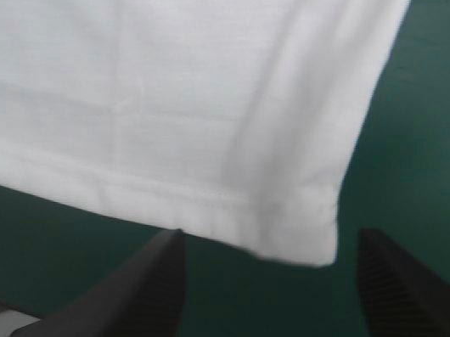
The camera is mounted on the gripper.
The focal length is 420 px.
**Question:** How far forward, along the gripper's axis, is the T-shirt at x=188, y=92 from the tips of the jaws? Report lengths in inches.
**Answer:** approximately 3.1 inches

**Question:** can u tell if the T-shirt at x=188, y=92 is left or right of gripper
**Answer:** left

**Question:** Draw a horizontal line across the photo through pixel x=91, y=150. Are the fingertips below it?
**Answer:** yes

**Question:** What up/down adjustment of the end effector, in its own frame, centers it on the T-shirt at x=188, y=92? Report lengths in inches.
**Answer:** up: 1.2 inches

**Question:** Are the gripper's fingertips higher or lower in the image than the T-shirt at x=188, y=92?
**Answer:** lower

